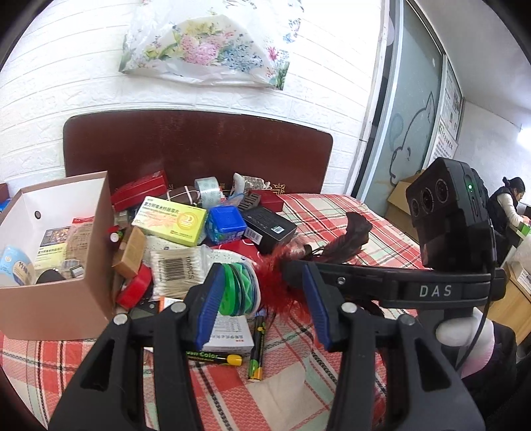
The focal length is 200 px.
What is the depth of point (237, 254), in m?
0.33
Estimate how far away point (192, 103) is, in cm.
44.9
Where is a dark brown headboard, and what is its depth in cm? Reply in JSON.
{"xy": [199, 146], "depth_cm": 49.5}
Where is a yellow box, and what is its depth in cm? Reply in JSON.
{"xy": [169, 220], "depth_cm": 30.6}
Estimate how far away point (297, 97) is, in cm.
57.4
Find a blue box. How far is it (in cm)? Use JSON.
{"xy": [225, 222], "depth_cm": 33.6}
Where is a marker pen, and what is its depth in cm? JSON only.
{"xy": [257, 348], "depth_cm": 21.3}
